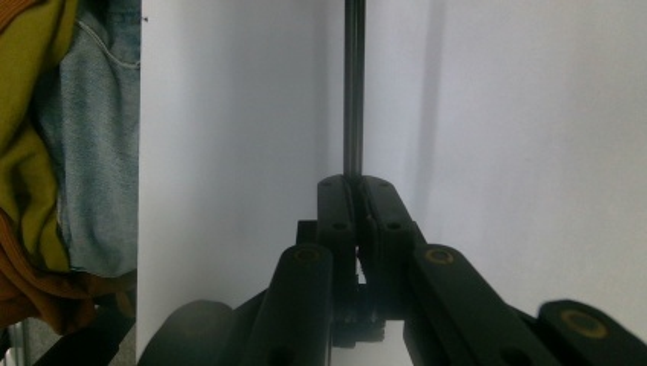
**Question:** Judge whether the spot at column 601, row 78 lies more than 8 inches away from the camera.
**Answer:** No.

**Question:** Judge whether the spot at column 333, row 116 lies more than 4 inches away from the camera.
**Answer:** Yes.

**Question:** Judge whether the spot at column 246, row 118 lies more than 4 inches away from the camera.
**Answer:** Yes.

**Question:** Judge whether the spot at column 77, row 310 lies more than 7 inches away from the camera.
**Answer:** Yes.

**Question:** Judge whether the spot at column 489, row 37 lies more than 3 inches away from the camera.
**Answer:** Yes.

**Question:** Judge whether the spot at column 392, row 270 lies more than 1 inch away from the camera.
**Answer:** Yes.

**Question:** If I'm looking through this camera, how far away is the spot at column 327, row 243, in inches? No need to be exact. Say it as you would aloud.
**Answer:** Three inches.

**Question:** What's the 3D distance the spot at column 246, row 118 to the spot at column 327, row 243, in inches? No need to be exact. Say it as you would aloud.
**Answer:** Four inches.

